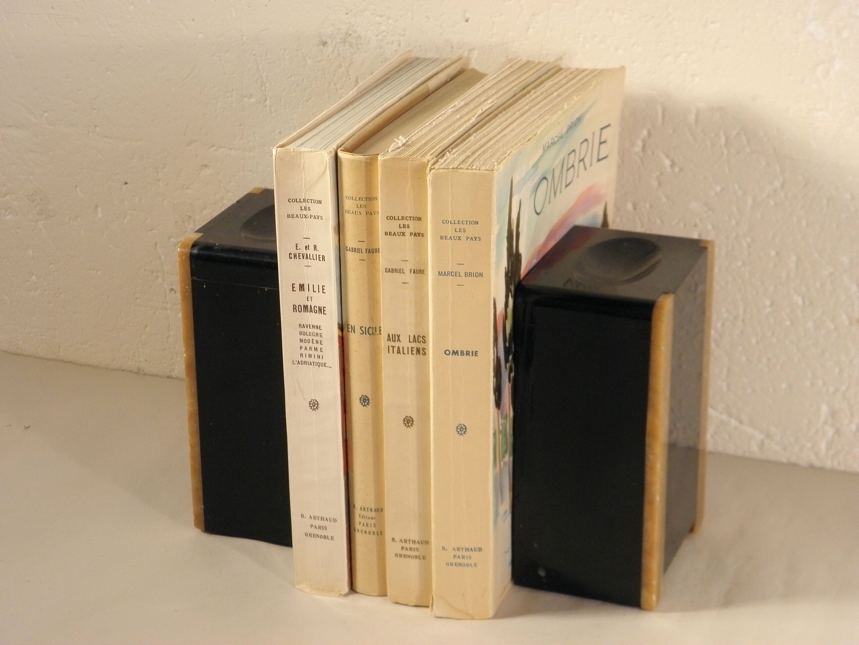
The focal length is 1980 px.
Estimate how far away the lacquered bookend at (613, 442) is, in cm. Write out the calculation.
Edge pixels: (615, 229), (601, 599)
Actual size ~ 17.4 cm
Size in the image = sqrt((615 - 601)**2 + (599 - 229)**2) = 370 px
Depth = focal length * actual size / size in the image = 1980 * 17.4 / 370 = 93.1 cm
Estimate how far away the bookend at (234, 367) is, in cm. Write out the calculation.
Edge pixels: (229, 205), (247, 539)
Actual size ~ 16.6 cm
Size in the image = sqrt((247 - 229)**2 + (539 - 205)**2) = 334 px
Depth = focal length * actual size / size in the image = 1980 * 16.6 / 334 = 98.4 cm
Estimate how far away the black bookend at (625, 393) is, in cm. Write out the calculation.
Edge pixels: (618, 229), (601, 600)
Actual size ~ 17.4 cm
Size in the image = sqrt((618 - 601)**2 + (600 - 229)**2) = 371 px
Depth = focal length * actual size / size in the image = 1980 * 17.4 / 371 = 92.9 cm
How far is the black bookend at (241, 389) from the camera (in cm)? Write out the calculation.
Edge pixels: (232, 203), (250, 539)
Actual size ~ 16.8 cm
Size in the image = sqrt((250 - 232)**2 + (539 - 203)**2) = 336 px
Depth = focal length * actual size / size in the image = 1980 * 16.8 / 336 = 99.0 cm
